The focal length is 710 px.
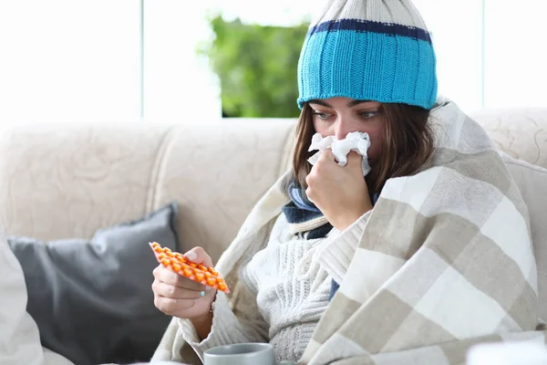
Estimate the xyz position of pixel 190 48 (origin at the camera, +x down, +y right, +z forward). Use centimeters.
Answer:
(-66, -41, 352)

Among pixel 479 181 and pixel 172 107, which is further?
pixel 172 107

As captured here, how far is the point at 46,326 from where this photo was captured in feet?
5.49

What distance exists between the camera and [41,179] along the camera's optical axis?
6.28 feet

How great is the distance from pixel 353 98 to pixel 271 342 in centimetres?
50

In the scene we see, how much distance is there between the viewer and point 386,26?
1263 mm

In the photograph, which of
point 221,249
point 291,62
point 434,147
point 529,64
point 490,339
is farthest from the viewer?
point 529,64

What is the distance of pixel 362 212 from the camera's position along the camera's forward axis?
1228 mm

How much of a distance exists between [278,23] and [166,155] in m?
1.70

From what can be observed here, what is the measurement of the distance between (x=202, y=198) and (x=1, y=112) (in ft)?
6.08

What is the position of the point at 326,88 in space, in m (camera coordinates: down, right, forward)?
(-0.17, 0.10, 1.28)

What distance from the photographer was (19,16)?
3328 millimetres

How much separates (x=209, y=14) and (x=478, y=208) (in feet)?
8.45

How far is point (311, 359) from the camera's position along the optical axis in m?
1.08

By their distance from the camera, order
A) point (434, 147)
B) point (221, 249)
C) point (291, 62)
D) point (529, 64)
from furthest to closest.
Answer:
point (529, 64) → point (291, 62) → point (221, 249) → point (434, 147)

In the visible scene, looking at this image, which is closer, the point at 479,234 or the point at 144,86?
the point at 479,234

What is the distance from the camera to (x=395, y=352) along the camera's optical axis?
41.1 inches

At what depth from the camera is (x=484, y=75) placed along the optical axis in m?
3.93

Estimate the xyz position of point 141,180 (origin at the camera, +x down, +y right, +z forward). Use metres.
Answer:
(-0.01, -0.35, 1.89)

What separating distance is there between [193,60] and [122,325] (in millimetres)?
2040

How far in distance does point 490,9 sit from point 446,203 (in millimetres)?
3081

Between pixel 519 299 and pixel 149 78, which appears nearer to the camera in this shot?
pixel 519 299

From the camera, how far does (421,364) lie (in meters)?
1.03
